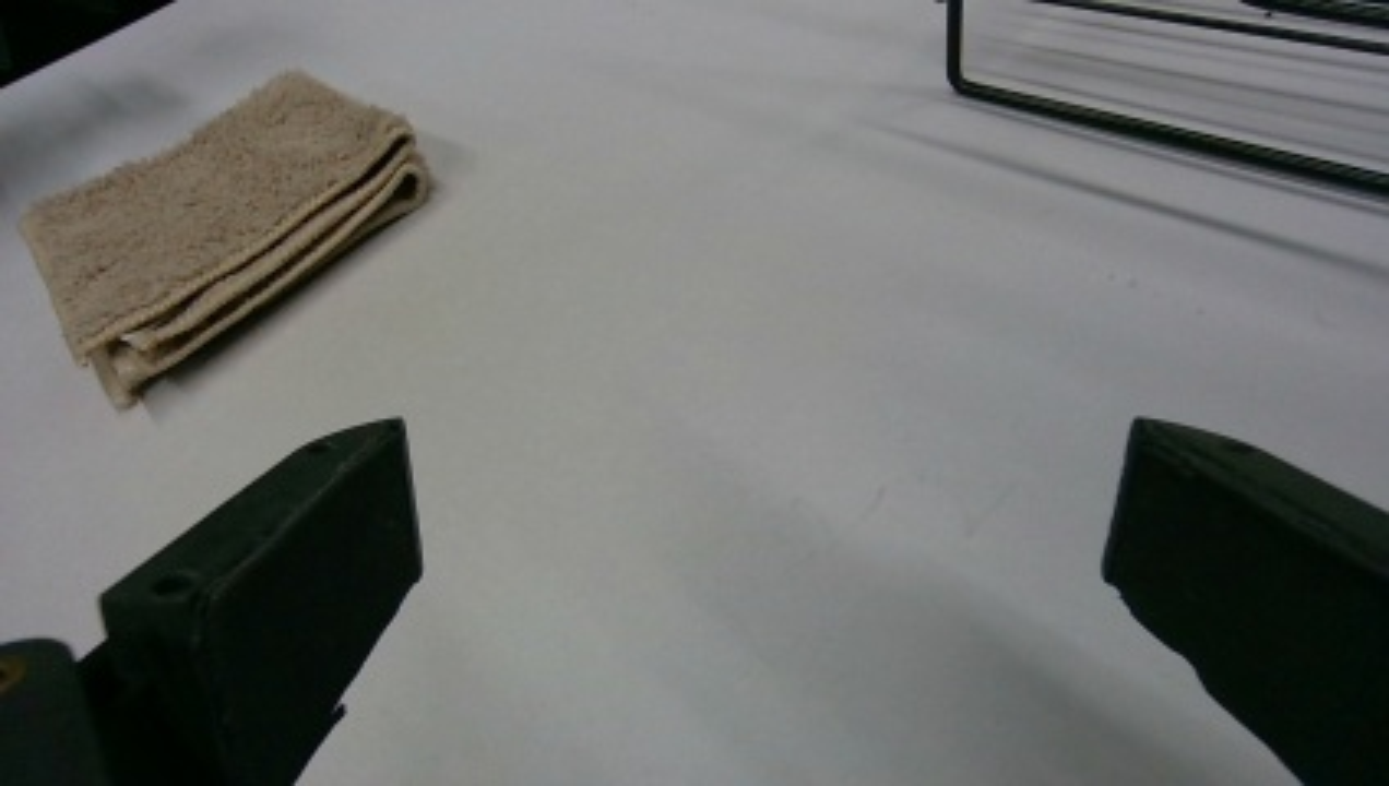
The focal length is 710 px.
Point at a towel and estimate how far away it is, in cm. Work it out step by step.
Location: (175, 240)
Endpoints: (60, 319), (371, 105)
Apparent size = √((371 − 60)² + (319 − 105)²) = 378 px
Physical size ≈ 12.8 cm
Distance from the camera = focal length × physical size / apparent size = 710 × 12.8 / 378 = 24.0 cm
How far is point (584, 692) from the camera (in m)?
0.138
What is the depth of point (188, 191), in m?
0.274
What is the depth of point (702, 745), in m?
0.128
